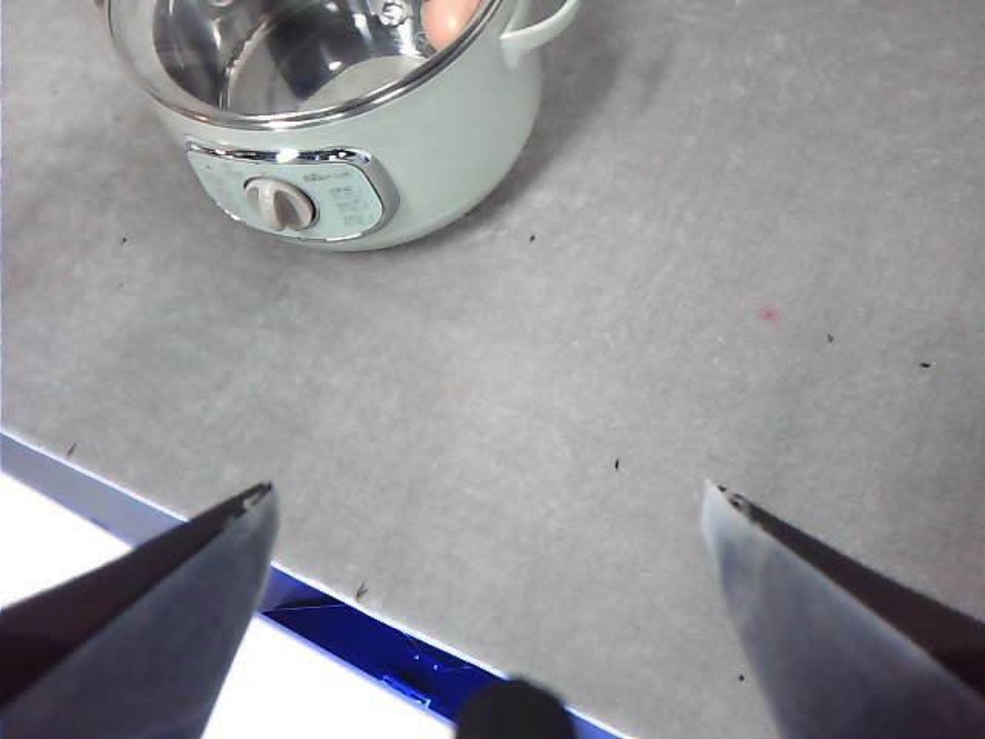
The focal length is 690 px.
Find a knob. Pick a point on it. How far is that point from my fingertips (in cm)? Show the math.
Where the fingertips would meet: pixel (504, 501), depth ~ 13.4 cm
Knob: pixel (274, 200), depth ~ 38.4 cm
Ahead = object depth - fingertip depth = 38.4 - 13.4 = 25.0 cm
Right of the fingertips ~ -12.7 cm
Down from the fingertips ~ -11.8 cm
Total distance = sqrt(ahead**2 + right**2 + down**2) = sqrt(25.0**2 + (-12.7)**2 + (-11.8)**2) = 30.4 cm
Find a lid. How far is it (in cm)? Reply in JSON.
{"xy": [231, 62], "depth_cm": 45.6}
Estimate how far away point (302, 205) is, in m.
0.391
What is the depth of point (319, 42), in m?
0.491
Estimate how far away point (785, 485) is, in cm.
38.3
